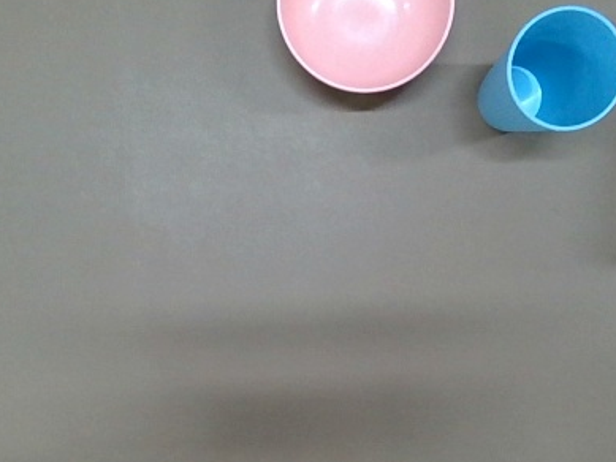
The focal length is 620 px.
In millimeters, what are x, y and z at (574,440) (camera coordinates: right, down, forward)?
(242, 191, 554)

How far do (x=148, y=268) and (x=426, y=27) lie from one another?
0.996 feet

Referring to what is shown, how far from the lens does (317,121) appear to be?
0.536m

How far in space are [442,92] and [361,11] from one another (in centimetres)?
9.6

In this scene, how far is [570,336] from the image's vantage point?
55.2cm

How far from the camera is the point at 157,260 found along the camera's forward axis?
531 millimetres

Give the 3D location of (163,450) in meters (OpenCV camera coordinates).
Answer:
(-0.131, 0.199, 0.535)

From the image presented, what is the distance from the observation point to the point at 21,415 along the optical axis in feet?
1.729

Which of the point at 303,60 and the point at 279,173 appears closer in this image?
the point at 303,60

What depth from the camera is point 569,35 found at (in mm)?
467

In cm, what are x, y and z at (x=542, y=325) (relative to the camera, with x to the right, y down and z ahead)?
(20.8, 8.4, 55.0)

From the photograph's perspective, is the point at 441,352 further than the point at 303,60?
Yes

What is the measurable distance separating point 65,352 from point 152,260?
11.5 cm

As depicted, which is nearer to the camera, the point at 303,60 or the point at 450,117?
the point at 303,60

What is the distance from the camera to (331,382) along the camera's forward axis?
1.775 feet

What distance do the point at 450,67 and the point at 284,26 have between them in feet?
0.493

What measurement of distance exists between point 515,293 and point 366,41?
25.2 centimetres

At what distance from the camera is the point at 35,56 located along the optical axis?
20.54 inches

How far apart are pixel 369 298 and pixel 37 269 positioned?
294 mm

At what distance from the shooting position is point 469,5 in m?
0.540

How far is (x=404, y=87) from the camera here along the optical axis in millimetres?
539
